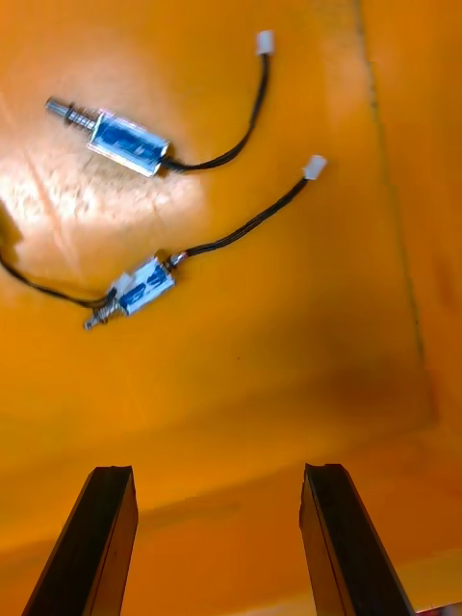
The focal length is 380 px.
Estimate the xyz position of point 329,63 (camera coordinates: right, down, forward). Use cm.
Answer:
(4.5, -9.9, 15.8)

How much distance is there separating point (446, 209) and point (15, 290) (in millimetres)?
191

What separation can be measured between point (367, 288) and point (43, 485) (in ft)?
0.689

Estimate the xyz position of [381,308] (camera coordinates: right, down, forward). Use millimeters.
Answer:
(81, 5, 192)

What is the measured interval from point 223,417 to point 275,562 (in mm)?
71

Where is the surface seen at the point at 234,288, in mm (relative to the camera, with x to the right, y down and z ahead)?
(6, -5, 185)

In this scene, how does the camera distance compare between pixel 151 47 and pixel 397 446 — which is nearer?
pixel 151 47

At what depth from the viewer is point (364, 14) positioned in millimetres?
151

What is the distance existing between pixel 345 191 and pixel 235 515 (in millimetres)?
179

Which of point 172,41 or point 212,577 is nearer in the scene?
point 172,41

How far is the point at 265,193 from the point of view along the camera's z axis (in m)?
0.173

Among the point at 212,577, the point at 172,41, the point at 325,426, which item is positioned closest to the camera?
the point at 172,41

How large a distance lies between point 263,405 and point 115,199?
13.0cm

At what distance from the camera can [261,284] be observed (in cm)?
18.5

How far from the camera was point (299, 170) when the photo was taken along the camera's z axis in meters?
0.170

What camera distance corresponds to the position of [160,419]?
20.6 cm

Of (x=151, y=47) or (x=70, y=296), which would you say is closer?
(x=151, y=47)

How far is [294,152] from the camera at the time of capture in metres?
0.168

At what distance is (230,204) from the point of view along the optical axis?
6.83 inches

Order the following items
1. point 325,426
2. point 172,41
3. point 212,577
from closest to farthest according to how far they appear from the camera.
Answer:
1. point 172,41
2. point 212,577
3. point 325,426

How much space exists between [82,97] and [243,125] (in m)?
0.069

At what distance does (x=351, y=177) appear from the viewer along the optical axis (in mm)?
172

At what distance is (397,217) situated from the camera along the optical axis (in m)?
0.178
